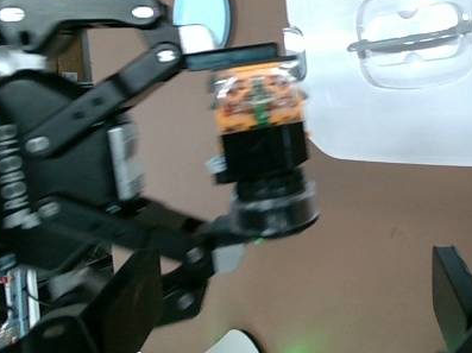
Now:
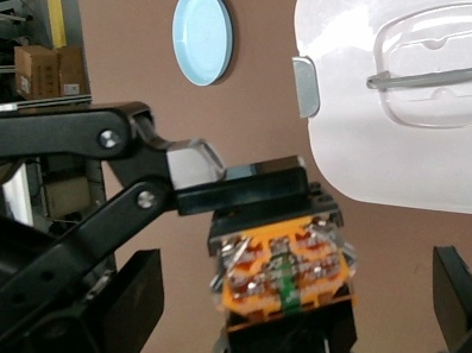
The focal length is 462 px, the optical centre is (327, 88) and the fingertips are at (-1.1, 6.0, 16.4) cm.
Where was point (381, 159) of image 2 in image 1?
[358, 119]
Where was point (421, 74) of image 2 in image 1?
[393, 38]
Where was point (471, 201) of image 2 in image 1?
[433, 152]
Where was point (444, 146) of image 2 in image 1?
[412, 105]
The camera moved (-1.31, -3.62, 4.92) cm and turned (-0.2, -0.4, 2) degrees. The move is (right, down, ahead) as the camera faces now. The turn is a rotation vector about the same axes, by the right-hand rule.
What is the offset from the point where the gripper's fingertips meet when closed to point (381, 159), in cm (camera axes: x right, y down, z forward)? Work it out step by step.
In image 1: (358, 119)
Lens distortion: small
Corrected for the turn = (358, 119) rotated by (0.2, 0.4, -2) degrees = (362, 116)
Parallax in y = 116 - 159 = -43 px
Pixels from centre = 116 - 88 = 28 px
Depth = (focal length * move down - pixels from centre * move ahead) / parallax = (462 * (-3.62) - 28 * 4.92) / (-43) = (-1672.44 - 137.76) / (-43) = -1810.2 / (-43) = 42.1 cm
Right of the camera = (x - centre x) * depth / focal length = (381 - 327) * 42.1 / 462 = 4.9 cm
Down from the camera = (y - centre y) * depth / focal length = (159 - 88) * 42.1 / 462 = 6.5 cm
Offset = (right, down, depth) - fingertips = (4.9, 6.5, 42.1) - (-1.1, 6.0, 16.4) = (6.0, 0.5, 25.7) cm
If I closed now, would that point be between the fingertips? no
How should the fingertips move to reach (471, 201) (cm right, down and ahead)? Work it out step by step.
In image 1: (433, 152)
Lens distortion: small
Corrected for the turn = (433, 152) rotated by (0.2, 0.4, -2) degrees = (438, 147)
Parallax in y = 147 - 201 = -54 px
Pixels from centre = 147 - 88 = 59 px
Depth = (focal length * move down - pixels from centre * move ahead) / parallax = (462 * (-3.62) - 59 * 4.92) / (-54) = (-1672.44 - 290.28) / (-54) = -1962.72 / (-54) = 36.3 cm
Right of the camera = (x - centre x) * depth / focal length = (471 - 327) * 36.3 / 462 = 11.3 cm
Down from the camera = (y - centre y) * depth / focal length = (201 - 88) * 36.3 / 462 = 8.9 cm
Offset = (right, down, depth) - fingertips = (11.3, 8.9, 36.3) - (-1.1, 6.0, 16.4) = (12.4, 2.9, 19.9) cm
If I closed now, would that point be between the fingertips? no
